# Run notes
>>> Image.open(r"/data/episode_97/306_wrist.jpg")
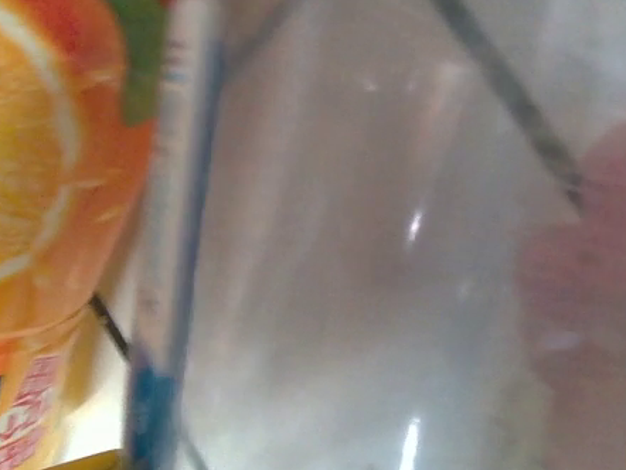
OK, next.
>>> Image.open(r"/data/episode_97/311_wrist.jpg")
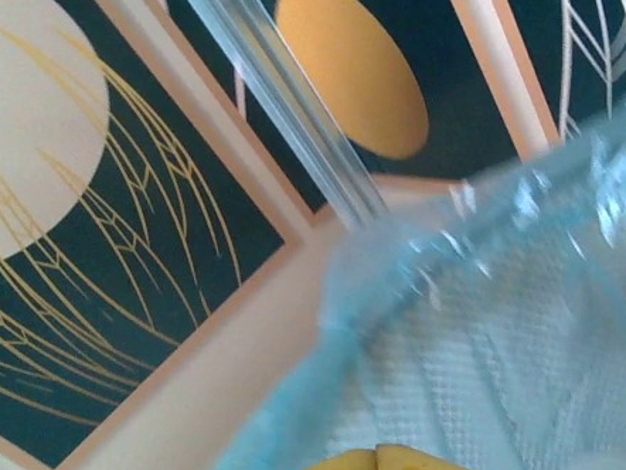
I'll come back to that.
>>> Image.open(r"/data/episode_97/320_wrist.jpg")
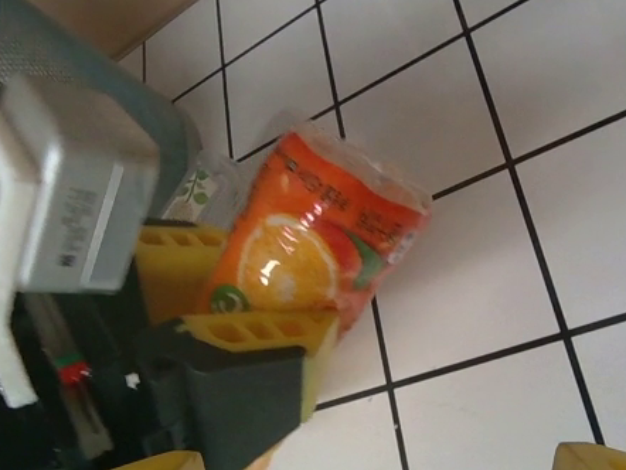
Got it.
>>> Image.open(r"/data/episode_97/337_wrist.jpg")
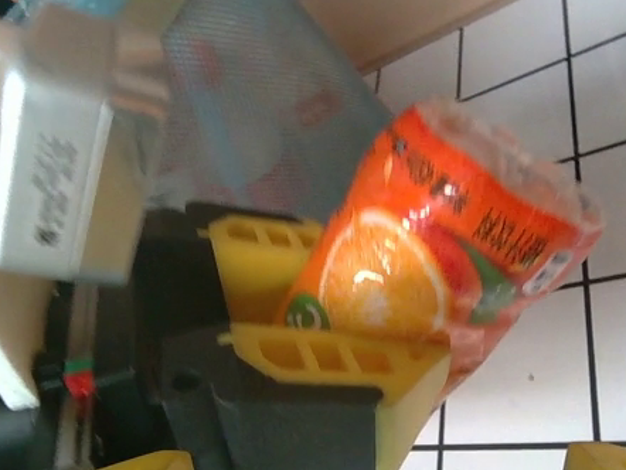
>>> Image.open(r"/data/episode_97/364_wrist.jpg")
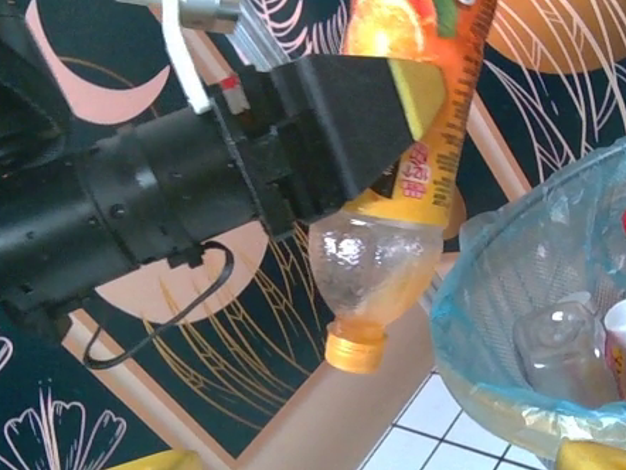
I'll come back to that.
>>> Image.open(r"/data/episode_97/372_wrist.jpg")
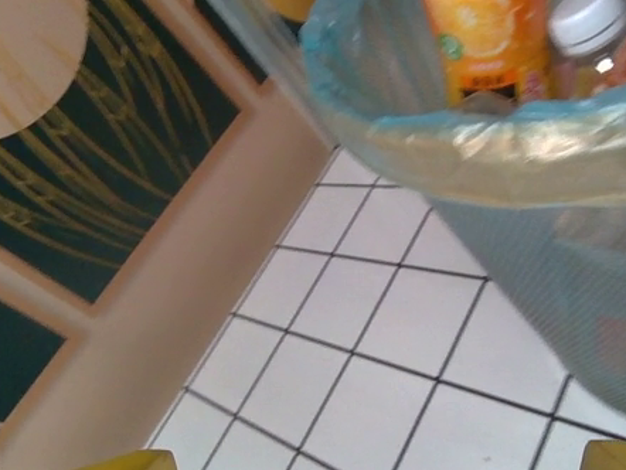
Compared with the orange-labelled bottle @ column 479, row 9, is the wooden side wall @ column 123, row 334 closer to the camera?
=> No.
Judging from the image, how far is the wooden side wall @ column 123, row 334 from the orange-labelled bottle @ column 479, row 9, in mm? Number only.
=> 562
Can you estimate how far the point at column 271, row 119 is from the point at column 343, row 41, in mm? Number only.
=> 532
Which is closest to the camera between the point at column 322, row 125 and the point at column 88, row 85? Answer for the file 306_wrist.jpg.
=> point at column 88, row 85
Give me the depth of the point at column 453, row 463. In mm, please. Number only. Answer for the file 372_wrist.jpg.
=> 390
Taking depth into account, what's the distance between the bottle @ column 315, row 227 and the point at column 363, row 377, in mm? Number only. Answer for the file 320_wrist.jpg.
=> 164
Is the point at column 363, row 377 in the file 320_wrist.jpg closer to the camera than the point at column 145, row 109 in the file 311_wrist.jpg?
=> Yes.
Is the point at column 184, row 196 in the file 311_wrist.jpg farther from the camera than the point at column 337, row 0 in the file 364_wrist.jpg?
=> No.
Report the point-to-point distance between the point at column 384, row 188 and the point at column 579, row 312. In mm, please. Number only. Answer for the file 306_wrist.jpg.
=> 39
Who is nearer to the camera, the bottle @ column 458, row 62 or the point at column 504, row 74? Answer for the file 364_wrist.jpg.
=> bottle @ column 458, row 62
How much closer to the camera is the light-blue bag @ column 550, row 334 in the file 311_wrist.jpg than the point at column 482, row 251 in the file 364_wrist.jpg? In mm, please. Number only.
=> 260
